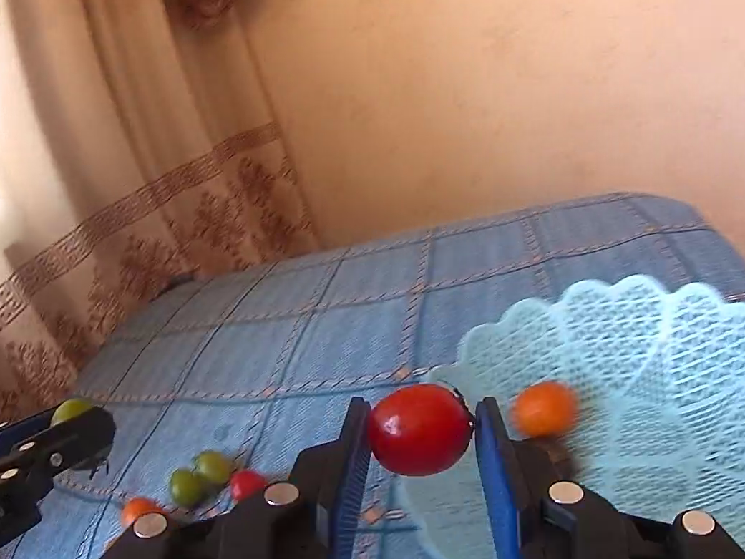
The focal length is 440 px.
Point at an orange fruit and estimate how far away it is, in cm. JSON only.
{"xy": [543, 407], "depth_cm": 23.7}
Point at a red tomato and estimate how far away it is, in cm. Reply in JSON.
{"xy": [421, 429], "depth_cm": 10.8}
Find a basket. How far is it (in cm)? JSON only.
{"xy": [711, 406], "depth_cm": 21.2}
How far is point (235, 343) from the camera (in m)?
0.459
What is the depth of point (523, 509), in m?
0.071
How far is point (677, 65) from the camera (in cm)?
85.4
